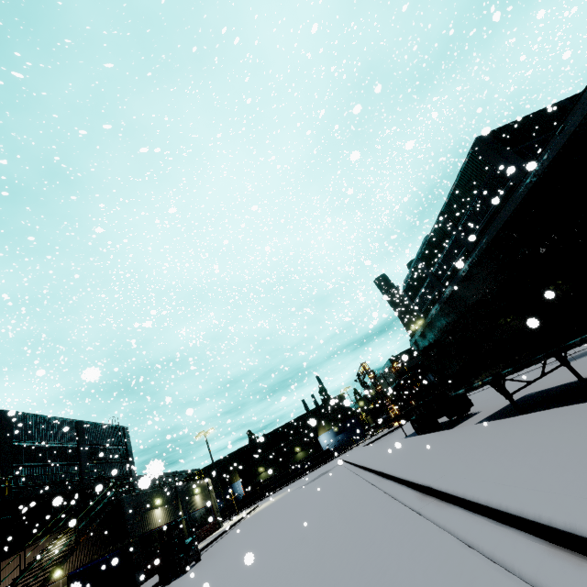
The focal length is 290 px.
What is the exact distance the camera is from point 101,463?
101ft

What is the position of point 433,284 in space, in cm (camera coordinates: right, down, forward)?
(1748, -109, 3669)

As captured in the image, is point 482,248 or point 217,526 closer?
point 482,248

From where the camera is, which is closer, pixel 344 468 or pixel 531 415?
pixel 531 415

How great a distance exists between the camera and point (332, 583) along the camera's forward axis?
4258mm

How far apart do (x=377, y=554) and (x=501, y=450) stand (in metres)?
2.58

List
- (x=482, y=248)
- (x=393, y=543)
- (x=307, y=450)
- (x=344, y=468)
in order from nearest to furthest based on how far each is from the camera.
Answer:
(x=393, y=543), (x=482, y=248), (x=344, y=468), (x=307, y=450)

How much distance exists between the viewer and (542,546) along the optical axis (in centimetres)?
250

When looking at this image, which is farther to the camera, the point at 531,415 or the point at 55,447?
the point at 55,447

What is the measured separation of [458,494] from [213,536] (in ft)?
95.0

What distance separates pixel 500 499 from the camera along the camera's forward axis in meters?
3.13

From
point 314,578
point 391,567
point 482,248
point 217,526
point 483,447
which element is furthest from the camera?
point 217,526

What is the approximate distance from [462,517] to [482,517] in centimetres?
36

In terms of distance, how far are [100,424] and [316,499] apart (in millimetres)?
30234

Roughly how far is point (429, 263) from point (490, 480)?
114ft

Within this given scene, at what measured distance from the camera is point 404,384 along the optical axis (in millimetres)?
58000

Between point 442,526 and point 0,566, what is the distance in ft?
93.8

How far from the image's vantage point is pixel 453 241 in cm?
3020

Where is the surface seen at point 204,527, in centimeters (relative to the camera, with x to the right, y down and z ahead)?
(-858, 2248, 2816)

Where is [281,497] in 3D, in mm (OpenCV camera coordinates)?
(-1281, 21120, 30375)

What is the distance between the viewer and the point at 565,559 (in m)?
2.23

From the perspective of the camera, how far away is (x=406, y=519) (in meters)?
5.14

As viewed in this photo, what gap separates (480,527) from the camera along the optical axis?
3328 mm
